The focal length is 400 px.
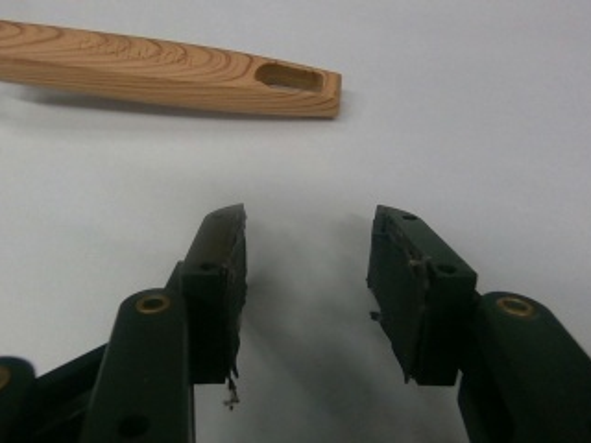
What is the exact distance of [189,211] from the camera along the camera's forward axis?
0.125 metres

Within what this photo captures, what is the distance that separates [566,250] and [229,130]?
0.112 metres

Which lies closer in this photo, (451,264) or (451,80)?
(451,264)

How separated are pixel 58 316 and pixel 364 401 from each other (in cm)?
8.5

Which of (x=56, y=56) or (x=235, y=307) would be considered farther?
(x=56, y=56)

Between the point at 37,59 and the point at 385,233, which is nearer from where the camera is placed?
the point at 385,233

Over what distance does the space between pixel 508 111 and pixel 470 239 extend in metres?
0.058

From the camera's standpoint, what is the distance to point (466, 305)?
71 millimetres

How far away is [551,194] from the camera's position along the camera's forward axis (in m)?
0.132

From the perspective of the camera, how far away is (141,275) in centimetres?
11.4

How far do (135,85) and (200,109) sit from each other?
0.025m

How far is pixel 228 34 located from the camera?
170 mm

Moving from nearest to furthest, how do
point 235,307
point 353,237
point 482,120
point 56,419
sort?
1. point 56,419
2. point 235,307
3. point 353,237
4. point 482,120

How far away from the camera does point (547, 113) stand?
15.0 cm

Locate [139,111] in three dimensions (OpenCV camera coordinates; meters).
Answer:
(-0.058, -0.041, 0.145)

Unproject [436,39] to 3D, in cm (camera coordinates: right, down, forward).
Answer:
(5.8, -7.5, 17.0)

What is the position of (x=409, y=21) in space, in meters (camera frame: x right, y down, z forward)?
(0.049, -0.087, 0.176)

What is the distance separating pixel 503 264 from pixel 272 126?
3.38 inches

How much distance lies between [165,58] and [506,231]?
0.120 metres

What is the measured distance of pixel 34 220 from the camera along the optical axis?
0.399 feet

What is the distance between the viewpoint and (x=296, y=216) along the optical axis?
0.125 metres

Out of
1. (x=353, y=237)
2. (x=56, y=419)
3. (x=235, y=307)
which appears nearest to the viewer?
(x=56, y=419)

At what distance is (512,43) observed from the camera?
0.555 feet
